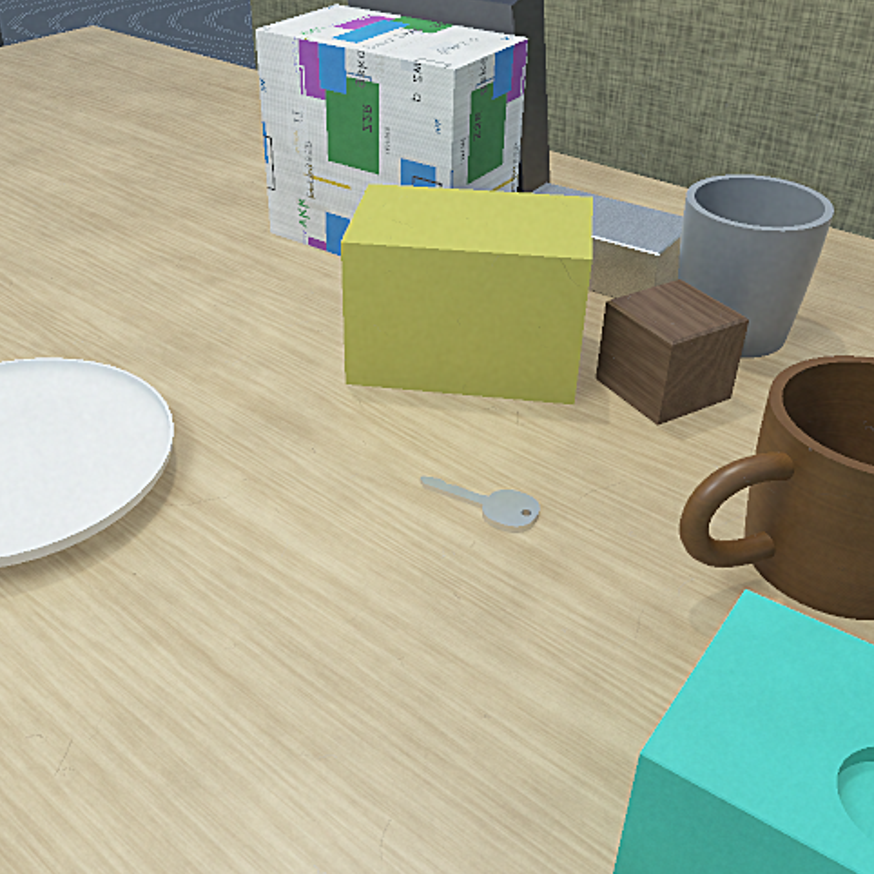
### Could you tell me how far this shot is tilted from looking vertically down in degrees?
54 degrees

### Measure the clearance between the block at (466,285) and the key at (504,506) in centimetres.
6.9 centimeters

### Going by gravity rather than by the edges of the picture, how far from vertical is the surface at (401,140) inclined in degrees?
0 degrees

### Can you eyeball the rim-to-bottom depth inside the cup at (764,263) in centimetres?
6.4 centimeters

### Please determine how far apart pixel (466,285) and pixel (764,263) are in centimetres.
14.4 centimeters

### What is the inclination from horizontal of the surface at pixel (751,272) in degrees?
86 degrees

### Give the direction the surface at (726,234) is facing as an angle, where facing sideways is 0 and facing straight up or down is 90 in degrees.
1 degree

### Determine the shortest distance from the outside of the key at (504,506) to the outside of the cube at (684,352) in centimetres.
8.3 centimeters

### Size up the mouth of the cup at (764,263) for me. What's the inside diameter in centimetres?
6.1 centimeters

